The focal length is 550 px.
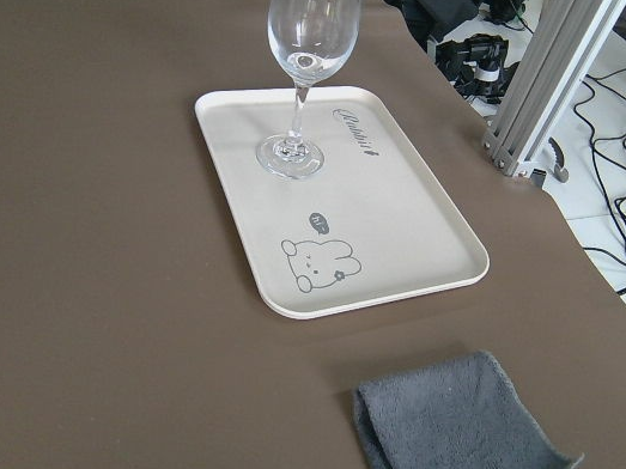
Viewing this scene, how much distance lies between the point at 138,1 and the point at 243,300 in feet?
1.68

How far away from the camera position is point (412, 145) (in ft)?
2.03

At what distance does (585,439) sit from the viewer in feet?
1.34

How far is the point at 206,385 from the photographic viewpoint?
0.39m

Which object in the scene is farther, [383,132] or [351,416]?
[383,132]

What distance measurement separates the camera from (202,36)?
0.73m

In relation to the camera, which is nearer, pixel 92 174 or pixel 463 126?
pixel 92 174

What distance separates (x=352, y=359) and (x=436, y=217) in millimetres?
197

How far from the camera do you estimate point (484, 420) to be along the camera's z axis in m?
0.40

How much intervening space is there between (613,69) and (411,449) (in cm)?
106.8

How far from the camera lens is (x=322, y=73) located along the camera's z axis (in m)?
0.48

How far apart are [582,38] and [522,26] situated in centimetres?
78.1

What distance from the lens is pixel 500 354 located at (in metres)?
0.45

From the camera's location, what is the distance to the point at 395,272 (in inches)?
19.53

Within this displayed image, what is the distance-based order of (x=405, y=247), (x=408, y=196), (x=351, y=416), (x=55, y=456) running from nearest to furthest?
(x=55, y=456) < (x=351, y=416) < (x=405, y=247) < (x=408, y=196)

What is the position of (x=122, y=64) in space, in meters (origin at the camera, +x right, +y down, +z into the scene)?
(-0.218, -0.196, 0.651)

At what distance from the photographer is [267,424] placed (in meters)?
0.38

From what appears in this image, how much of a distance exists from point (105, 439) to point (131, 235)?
0.18m

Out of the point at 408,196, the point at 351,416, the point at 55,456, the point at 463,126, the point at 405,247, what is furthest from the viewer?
the point at 463,126

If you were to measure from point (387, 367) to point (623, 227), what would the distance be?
529mm

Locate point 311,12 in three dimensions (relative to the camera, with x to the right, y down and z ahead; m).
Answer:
(-0.001, -0.176, 0.441)

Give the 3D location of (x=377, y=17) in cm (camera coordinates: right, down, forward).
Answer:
(9.9, -33.3, 84.7)
